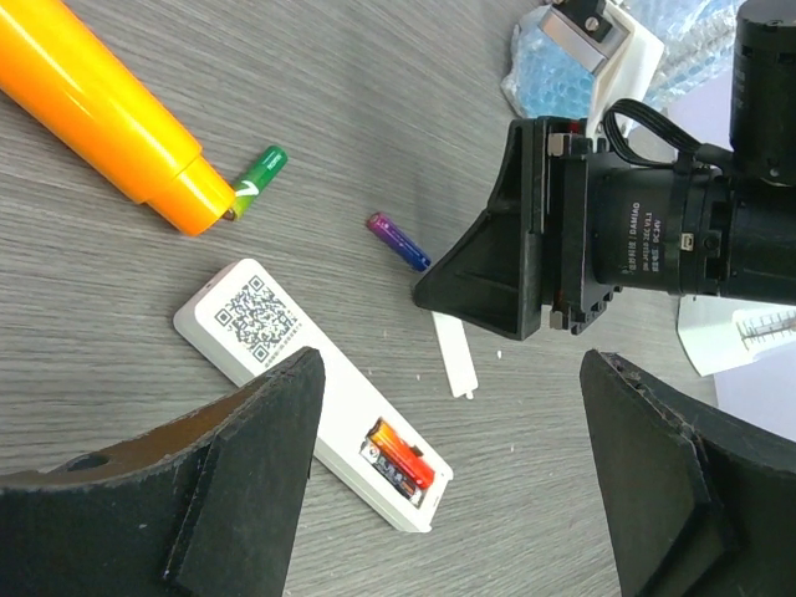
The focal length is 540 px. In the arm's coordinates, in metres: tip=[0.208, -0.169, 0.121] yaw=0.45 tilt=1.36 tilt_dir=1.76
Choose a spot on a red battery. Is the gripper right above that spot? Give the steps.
Red battery: pixel (399, 454)
Spot straight below the gripper: (244, 409)
Error right in the image ≈ 0.070 m
Error up in the image ≈ -0.014 m
Image right, in the arm's axes = (cos(yaw), sin(yaw)) = (cos(0.45), sin(0.45)) = (0.900, 0.435)
Image up, in the arm's axes = (-sin(yaw), cos(yaw)) = (-0.435, 0.900)
Move = error right × image right + error up × image up = 0.070 × (0.900, 0.435) + (-0.014) × (-0.435, 0.900) = (0.069, 0.018) m
Goal = tip + move = (0.208, -0.169) + (0.069, 0.018) = (0.277, -0.151) m
Distance to move = √(0.069² + 0.018²) = 0.071 m
Lined up (within 0.02 m)? 0.071 ≥ 0.02, so no
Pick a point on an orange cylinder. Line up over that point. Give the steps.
Orange cylinder: pixel (82, 101)
Spot straight below the gripper: (244, 409)
Error right in the image ≈ -0.084 m
Error up in the image ≈ 0.083 m
Image right, in the arm's axes = (cos(yaw), sin(yaw)) = (cos(0.45), sin(0.45)) = (0.900, 0.435)
Image up, in the arm's axes = (-sin(yaw), cos(yaw)) = (-0.435, 0.900)
Move = error right × image right + error up × image up = -0.084 × (0.900, 0.435) + 0.083 × (-0.435, 0.900) = (-0.112, 0.038) m
Goal = tip + move = (0.208, -0.169) + (-0.112, 0.038) = (0.096, -0.131) m
Distance to move = √((-0.112)² + 0.038²) = 0.118 m
Lined up already (within 0.02 m)? 0.118 ≥ 0.02, so no
